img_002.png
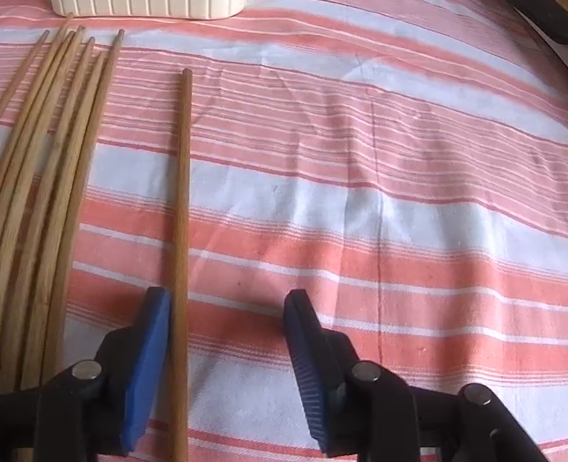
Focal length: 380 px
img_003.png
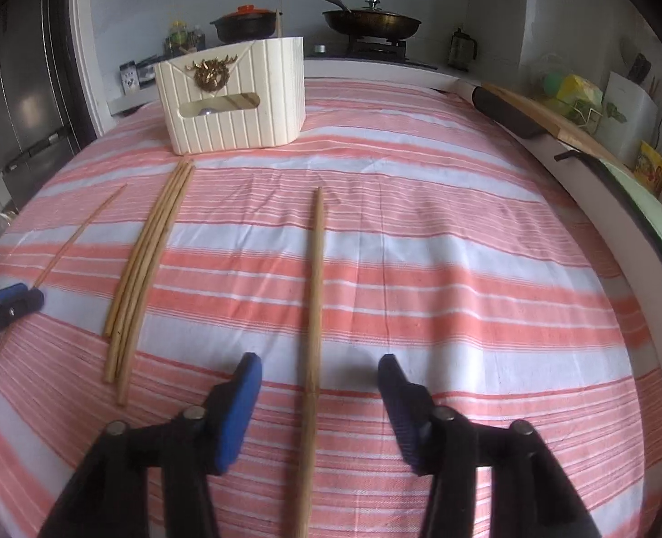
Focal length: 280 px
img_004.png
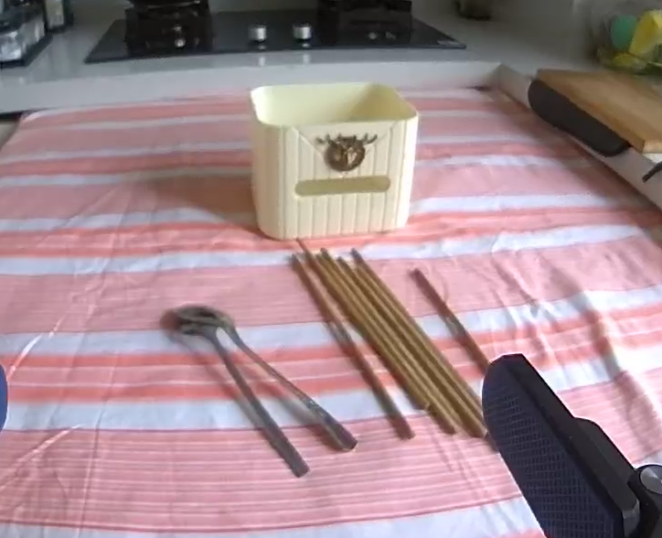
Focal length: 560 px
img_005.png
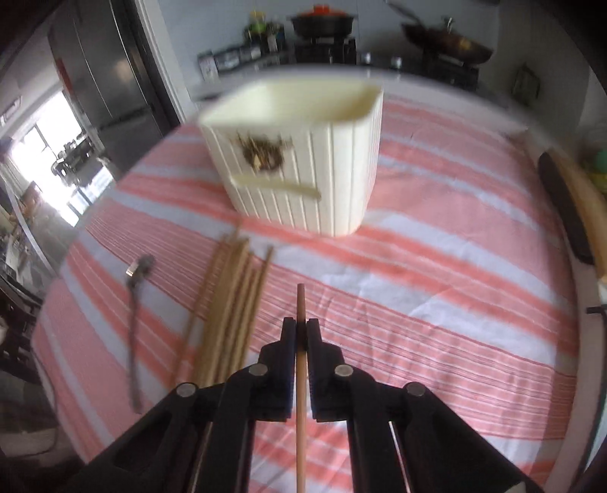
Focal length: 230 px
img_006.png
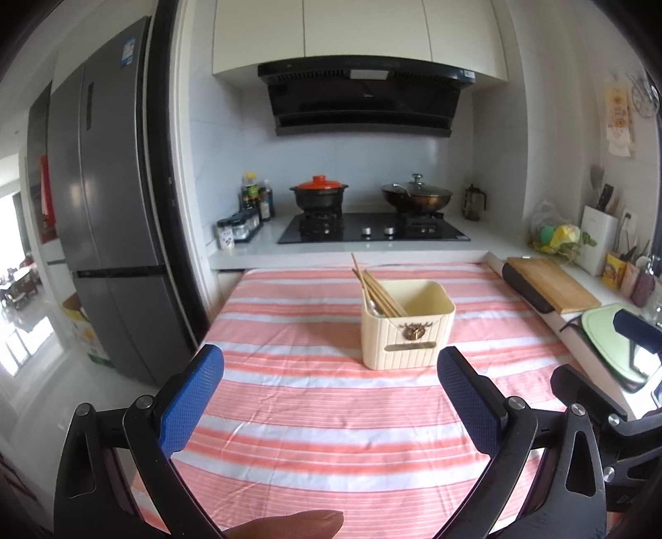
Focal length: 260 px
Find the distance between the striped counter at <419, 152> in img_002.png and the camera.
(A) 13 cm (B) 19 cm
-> B
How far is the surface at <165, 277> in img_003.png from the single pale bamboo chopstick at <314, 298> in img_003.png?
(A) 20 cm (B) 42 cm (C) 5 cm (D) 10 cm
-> D
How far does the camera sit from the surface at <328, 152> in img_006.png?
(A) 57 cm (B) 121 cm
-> B
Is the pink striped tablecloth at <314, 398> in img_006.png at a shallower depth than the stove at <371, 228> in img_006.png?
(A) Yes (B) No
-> A
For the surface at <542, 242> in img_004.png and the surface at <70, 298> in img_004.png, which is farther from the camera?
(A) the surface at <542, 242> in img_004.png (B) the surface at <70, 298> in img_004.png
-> A
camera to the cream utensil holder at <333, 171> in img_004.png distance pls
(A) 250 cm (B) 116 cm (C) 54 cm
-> C
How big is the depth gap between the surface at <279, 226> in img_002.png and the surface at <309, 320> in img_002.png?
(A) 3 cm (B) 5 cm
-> B
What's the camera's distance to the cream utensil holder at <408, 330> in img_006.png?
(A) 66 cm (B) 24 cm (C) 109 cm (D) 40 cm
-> D
